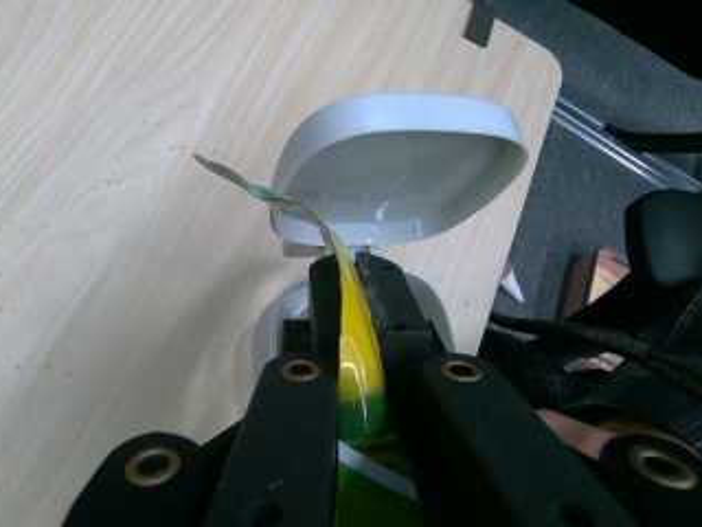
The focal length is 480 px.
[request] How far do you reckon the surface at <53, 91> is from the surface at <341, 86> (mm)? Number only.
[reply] 189
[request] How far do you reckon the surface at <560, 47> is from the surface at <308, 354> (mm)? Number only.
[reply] 1635
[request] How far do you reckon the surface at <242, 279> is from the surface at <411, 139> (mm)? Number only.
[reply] 168
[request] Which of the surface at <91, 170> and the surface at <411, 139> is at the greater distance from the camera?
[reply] surface at <91, 170>
